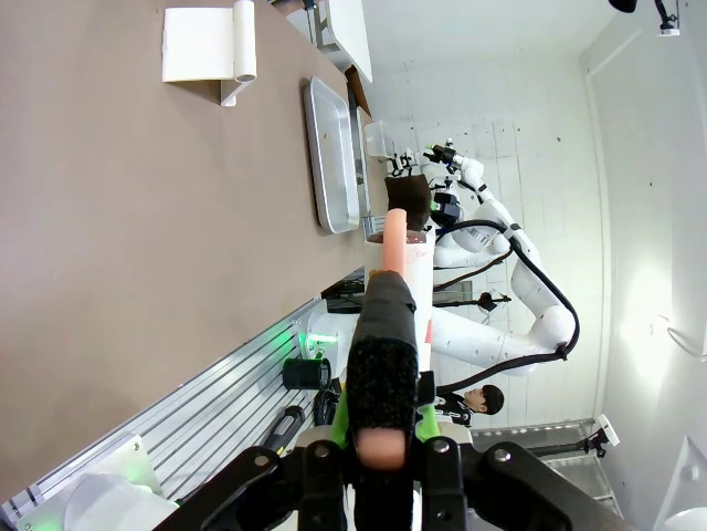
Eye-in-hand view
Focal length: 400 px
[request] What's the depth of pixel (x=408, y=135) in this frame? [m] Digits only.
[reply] 3.984
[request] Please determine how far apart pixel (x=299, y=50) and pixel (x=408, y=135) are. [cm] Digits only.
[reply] 337.8
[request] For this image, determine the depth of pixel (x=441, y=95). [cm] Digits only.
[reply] 377.2
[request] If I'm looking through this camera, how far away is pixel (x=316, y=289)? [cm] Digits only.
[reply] 82.4
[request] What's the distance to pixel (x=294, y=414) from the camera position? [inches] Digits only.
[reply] 36.9
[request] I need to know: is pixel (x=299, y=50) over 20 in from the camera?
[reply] Yep
